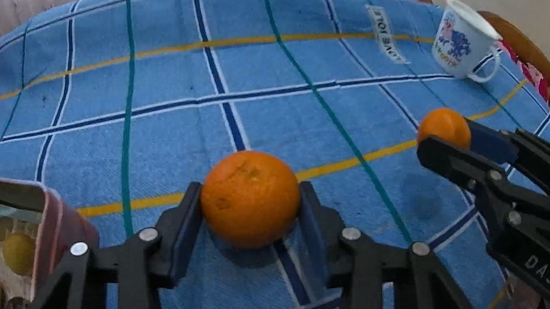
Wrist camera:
Query: Edge to edge, how wide is the round orange seen at [249, 198]?
Result: The width across the round orange seen at [249, 198] works out to 43 mm.
Query: At what distance from the camera does the round orange seen at [249, 198] appear?
Result: The distance from the camera to the round orange seen at [249, 198] is 96 mm.
